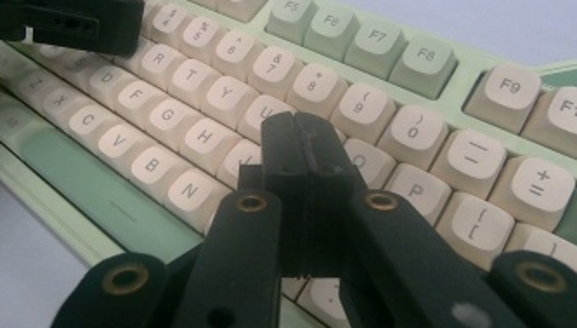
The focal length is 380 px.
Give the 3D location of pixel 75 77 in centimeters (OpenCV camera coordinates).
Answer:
(-9.3, -3.8, 15.7)

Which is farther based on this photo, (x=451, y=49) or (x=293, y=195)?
(x=451, y=49)

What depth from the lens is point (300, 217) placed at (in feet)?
0.262

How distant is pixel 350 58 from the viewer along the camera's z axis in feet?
0.469

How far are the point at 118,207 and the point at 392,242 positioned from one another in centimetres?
9.8

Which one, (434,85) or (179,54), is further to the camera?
(179,54)

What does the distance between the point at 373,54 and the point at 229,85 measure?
54 millimetres

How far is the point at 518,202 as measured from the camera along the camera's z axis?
0.111 metres

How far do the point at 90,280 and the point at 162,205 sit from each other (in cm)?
7.6

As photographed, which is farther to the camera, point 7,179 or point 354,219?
point 7,179

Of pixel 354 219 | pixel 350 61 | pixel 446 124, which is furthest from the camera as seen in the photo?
pixel 350 61

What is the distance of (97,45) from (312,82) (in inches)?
3.41

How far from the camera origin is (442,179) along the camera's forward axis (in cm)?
12.0

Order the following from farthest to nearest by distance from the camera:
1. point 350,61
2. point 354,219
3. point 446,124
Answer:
point 350,61 > point 446,124 > point 354,219

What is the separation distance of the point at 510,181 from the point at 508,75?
36mm

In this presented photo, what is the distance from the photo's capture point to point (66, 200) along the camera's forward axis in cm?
13.7

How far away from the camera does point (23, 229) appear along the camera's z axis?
15.7 centimetres

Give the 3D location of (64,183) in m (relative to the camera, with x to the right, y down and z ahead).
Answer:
(-0.083, 0.007, 0.135)

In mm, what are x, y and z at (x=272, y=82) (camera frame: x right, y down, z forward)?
(-6, -30, 139)

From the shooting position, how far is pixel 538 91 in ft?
0.395

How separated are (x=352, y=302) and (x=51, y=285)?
0.129 meters

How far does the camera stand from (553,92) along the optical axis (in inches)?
4.71

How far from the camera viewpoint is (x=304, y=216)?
0.080 meters
